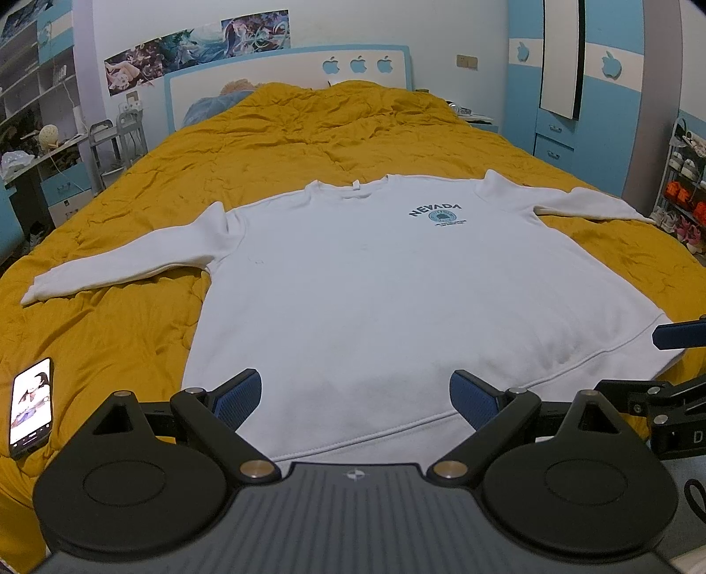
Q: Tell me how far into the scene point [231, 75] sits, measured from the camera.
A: 1612 mm
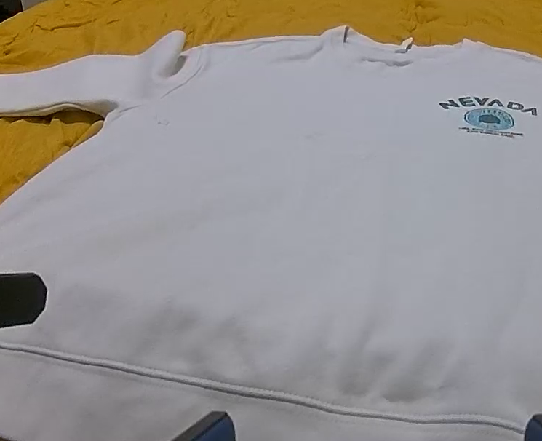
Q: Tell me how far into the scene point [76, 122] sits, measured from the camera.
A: 564 mm
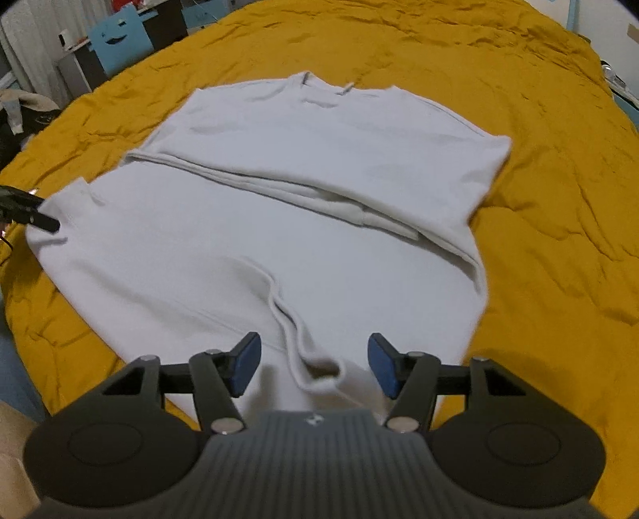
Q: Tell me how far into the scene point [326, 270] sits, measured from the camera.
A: 232 mm
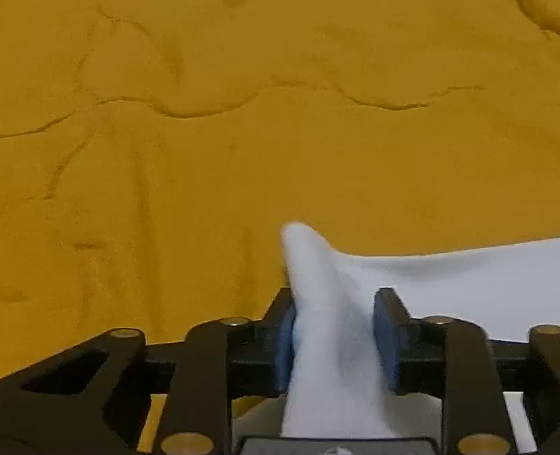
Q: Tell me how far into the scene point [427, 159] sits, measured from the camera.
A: 249 mm
